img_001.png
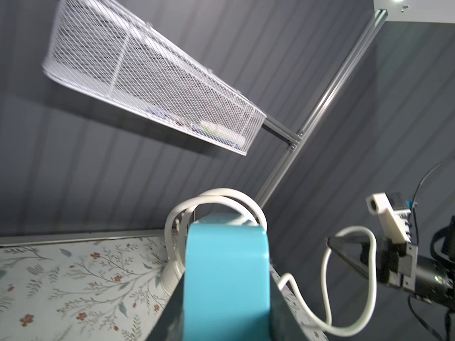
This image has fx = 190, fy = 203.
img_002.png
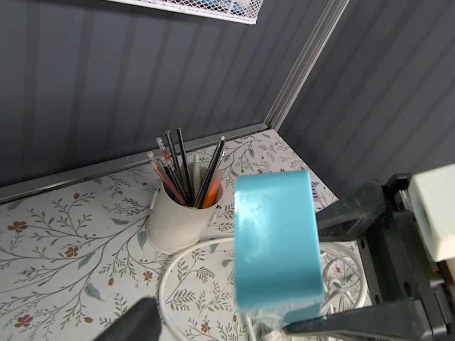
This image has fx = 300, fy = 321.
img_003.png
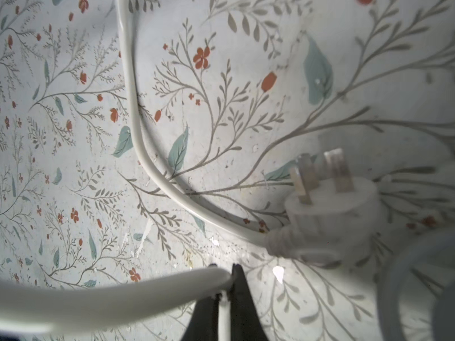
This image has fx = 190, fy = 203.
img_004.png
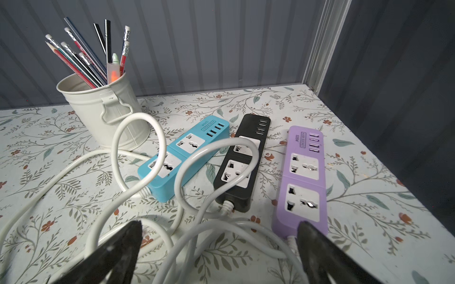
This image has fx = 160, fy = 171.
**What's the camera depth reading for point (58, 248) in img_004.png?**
About 184 millimeters

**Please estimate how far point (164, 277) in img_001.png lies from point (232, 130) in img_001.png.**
About 375 millimeters

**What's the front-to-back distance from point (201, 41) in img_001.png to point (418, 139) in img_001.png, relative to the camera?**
About 169 millimeters

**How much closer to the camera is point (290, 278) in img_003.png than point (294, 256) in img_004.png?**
45 millimeters

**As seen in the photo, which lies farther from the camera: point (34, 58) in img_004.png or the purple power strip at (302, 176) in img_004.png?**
Point (34, 58) in img_004.png

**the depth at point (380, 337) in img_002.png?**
About 157 millimeters

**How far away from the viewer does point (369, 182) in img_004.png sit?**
About 217 millimeters

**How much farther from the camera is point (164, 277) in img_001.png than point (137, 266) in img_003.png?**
293 millimeters

